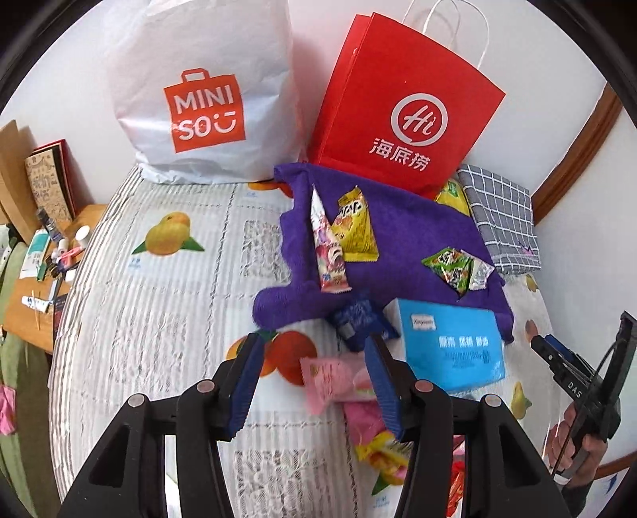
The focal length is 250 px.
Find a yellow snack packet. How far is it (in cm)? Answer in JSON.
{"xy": [352, 223], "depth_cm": 26.0}
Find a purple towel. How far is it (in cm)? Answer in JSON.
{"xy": [412, 227], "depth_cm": 36.0}
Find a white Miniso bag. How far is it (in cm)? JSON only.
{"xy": [202, 83], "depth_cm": 17.1}
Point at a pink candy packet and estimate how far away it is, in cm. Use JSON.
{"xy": [333, 380], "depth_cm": 18.9}
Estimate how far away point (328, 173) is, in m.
0.32
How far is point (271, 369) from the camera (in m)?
0.20
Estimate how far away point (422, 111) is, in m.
0.24
